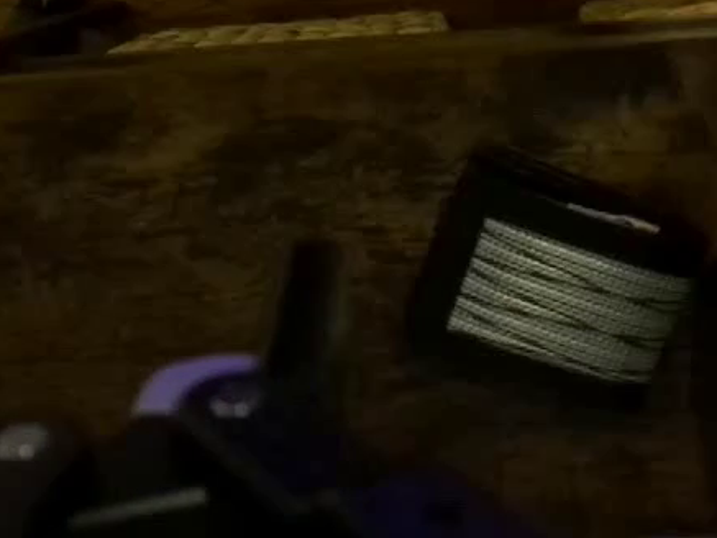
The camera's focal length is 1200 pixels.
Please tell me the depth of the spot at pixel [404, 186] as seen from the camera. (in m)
0.538 m
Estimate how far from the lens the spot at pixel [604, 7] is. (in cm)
132.7 cm
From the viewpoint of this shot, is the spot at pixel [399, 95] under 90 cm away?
yes
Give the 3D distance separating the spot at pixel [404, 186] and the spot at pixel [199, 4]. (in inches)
35.3 in
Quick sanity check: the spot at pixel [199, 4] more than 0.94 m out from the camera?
yes
